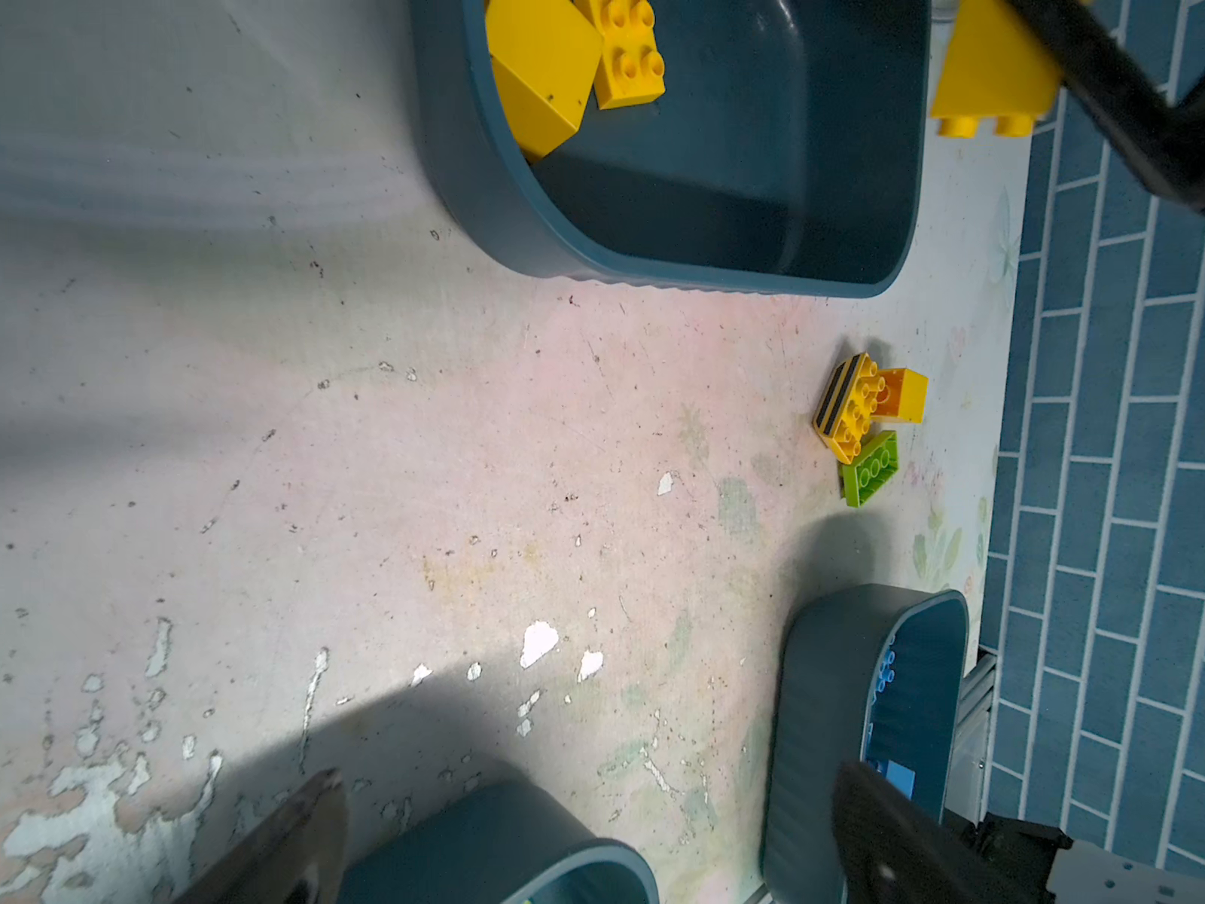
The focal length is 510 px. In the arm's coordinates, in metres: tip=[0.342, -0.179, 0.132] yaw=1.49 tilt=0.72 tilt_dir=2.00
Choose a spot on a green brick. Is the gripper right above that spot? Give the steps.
Green brick: pixel (866, 475)
Where the gripper would land: (387, 596)
Gap right in the picture ≈ 0.344 m
Gap up in the picture ≈ 0.020 m
Picture right, in the arm's axes = (cos(yaw), sin(yaw)) = (cos(1.49), sin(1.49)) = (0.081, 0.997)
Picture up, in the arm's axes = (-sin(yaw), cos(yaw)) = (-0.997, 0.081)
Move = gap right × picture right + gap up × picture up = 0.344 × (0.081, 0.997) + 0.020 × (-0.997, 0.081) = (0.008, 0.345) m
Goal = tip + move = (0.342, -0.179) + (0.008, 0.345) = (0.350, 0.166) m
Distance to move = √(0.008² + 0.345²) = 0.345 m
Lined up (within 0.02 m)? 0.345 ≥ 0.02, so no
